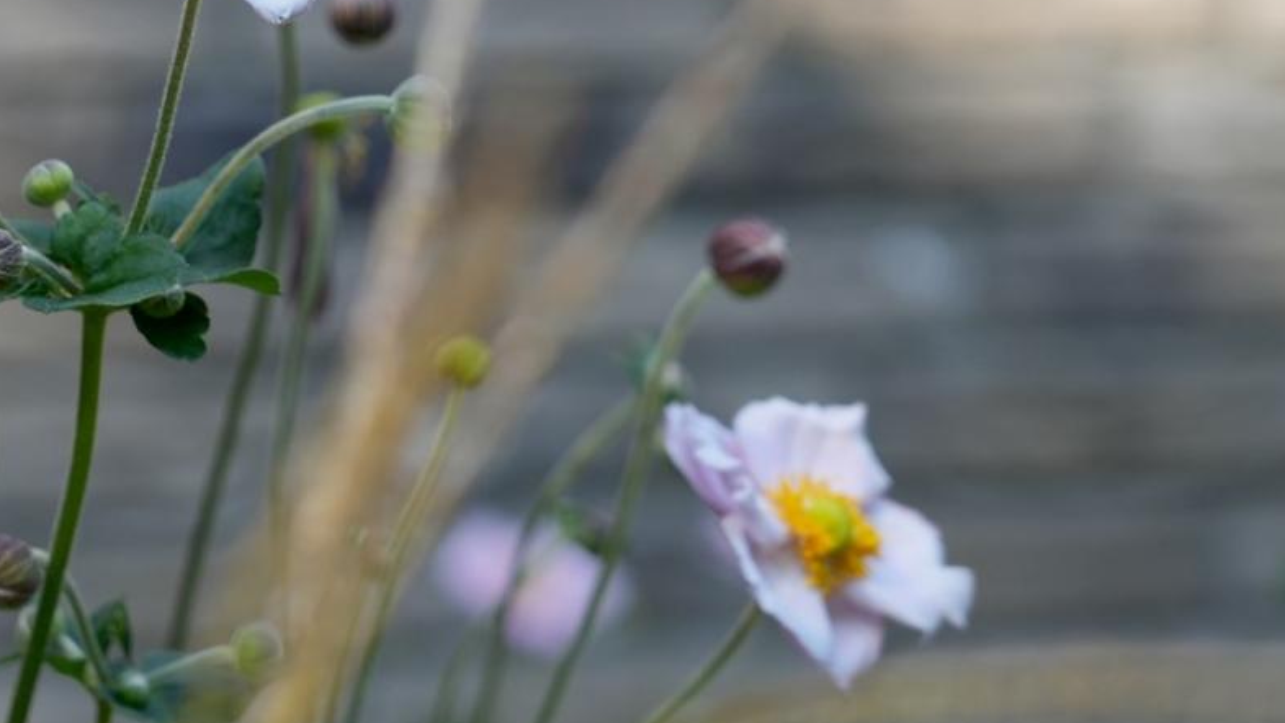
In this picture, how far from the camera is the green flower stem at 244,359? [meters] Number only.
0.775

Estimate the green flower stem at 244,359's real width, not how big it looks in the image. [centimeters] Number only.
0.5

